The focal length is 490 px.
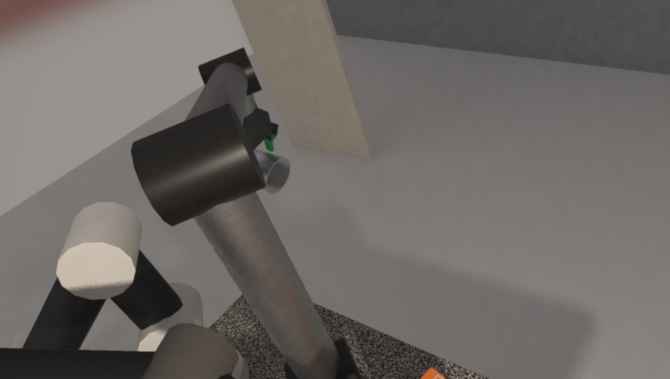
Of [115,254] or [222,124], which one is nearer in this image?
[222,124]

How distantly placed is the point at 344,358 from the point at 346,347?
0.015m

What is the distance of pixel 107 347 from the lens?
243.8 centimetres

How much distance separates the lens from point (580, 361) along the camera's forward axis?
64.54 inches

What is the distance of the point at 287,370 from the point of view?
642 millimetres

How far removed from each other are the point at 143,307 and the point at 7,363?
26.0cm

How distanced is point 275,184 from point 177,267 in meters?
1.955

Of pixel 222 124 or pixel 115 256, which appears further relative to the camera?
pixel 115 256

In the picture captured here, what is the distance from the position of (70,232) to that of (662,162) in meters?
2.492

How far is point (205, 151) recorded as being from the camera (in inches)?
15.42

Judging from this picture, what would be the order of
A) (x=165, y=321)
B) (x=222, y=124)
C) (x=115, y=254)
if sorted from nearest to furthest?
(x=222, y=124) → (x=115, y=254) → (x=165, y=321)

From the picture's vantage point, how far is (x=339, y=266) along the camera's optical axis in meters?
2.390

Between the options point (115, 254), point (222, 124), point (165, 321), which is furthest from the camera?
point (165, 321)

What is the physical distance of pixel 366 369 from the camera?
0.783m

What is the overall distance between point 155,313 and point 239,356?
20.2 centimetres

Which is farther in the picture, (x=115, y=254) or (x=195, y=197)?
(x=115, y=254)

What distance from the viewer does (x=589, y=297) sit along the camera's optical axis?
1824 millimetres

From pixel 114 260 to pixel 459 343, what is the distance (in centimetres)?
150.7

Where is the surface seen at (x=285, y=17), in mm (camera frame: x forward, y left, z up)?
(2817, 285, 990)

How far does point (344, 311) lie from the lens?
214.5 centimetres

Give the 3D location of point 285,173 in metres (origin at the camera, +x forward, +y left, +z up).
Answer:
(1.079, 0.109, 0.036)

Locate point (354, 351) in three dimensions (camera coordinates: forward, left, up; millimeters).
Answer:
(818, -32, -272)

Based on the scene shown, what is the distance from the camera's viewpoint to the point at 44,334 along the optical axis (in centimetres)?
67.6
